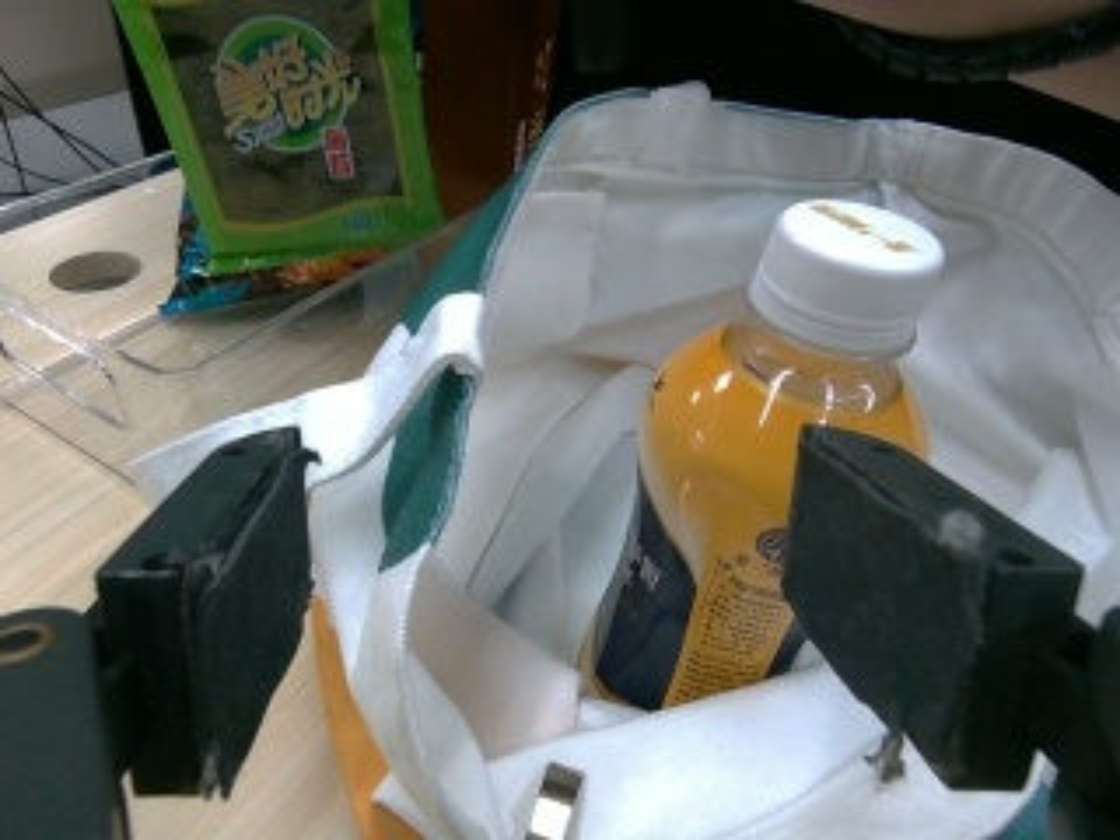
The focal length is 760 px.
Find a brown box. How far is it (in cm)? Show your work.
Pixel: (491, 89)
Edge pixels: (425, 108), (544, 108)
Size in the image = 544 - 425 = 119 px
Physical size ≈ 5.7 cm
Distance from the camera = focal length · physical size / size in the image = 760 · 5.7 / 119 = 36.4 cm
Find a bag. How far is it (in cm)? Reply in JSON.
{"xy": [974, 264], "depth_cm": 31.8}
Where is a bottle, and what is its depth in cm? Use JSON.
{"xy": [764, 435], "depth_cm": 14.7}
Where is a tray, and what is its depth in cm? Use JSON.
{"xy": [78, 299], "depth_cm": 41.2}
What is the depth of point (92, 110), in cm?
159.5
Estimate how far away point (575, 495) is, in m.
0.31
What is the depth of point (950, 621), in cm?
7.0
